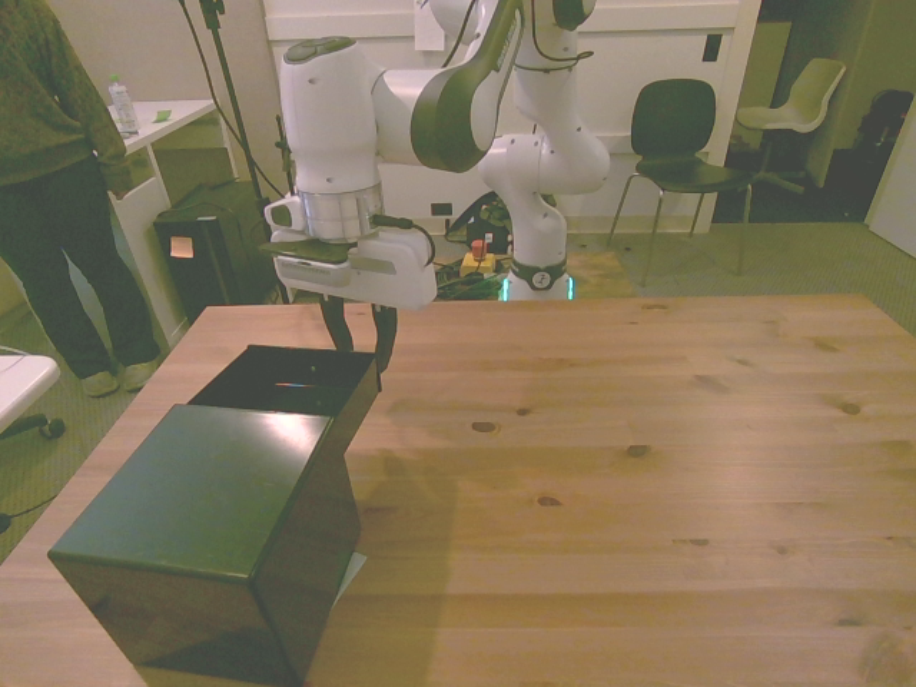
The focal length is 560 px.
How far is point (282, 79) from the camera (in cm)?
50.7
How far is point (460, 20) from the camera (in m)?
0.664
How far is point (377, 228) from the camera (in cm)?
57.6
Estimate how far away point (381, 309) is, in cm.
61.5
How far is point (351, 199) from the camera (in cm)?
54.6
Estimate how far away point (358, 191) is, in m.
0.547
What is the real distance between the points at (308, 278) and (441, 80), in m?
0.255
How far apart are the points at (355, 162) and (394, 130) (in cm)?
5.7
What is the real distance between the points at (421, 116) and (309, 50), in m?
0.112
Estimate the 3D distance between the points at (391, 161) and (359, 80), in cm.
10.2
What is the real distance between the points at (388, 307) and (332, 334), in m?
0.100
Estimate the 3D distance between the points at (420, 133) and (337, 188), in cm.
9.6
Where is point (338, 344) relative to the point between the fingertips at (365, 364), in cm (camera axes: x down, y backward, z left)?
-2.4, 0.6, 3.2
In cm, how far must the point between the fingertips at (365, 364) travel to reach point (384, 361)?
4.4
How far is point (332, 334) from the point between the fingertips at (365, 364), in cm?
5.4
